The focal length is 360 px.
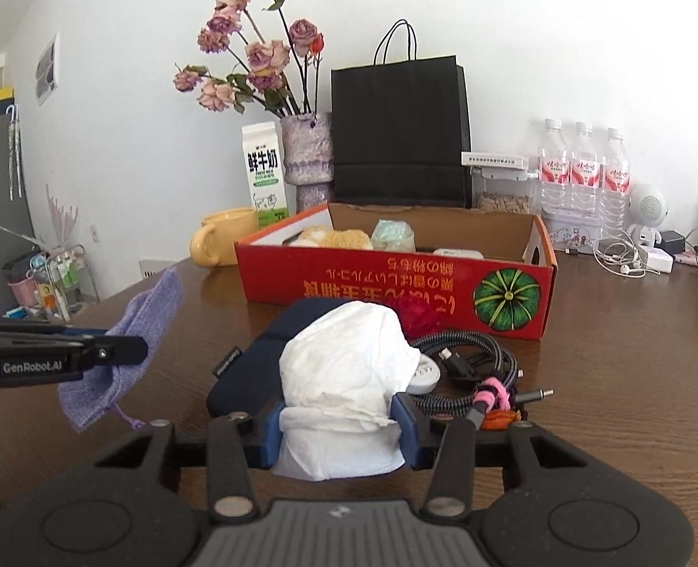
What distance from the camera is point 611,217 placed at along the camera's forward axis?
540 millimetres

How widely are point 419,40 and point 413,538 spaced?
80.2cm

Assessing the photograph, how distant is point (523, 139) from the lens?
0.610m

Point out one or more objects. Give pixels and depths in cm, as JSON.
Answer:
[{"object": "crumpled white tissue", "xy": [346, 383], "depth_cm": 13.1}]

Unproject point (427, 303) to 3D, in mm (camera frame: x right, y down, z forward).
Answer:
(66, 16, 299)

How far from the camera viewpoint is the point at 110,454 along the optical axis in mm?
63

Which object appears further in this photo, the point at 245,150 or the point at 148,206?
the point at 148,206

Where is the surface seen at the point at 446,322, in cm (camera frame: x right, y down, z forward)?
(8.9, 3.5, 32.2)

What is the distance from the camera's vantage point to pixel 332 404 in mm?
122

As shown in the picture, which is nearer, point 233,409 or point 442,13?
point 233,409

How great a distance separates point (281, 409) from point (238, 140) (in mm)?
933

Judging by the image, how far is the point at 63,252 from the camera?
4.481 ft

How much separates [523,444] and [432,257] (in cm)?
23.8

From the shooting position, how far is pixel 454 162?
0.583 m

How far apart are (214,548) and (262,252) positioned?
0.353 metres

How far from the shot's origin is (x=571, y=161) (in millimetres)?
549

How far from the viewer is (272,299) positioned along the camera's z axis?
40.0 cm

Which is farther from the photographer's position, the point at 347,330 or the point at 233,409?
the point at 233,409
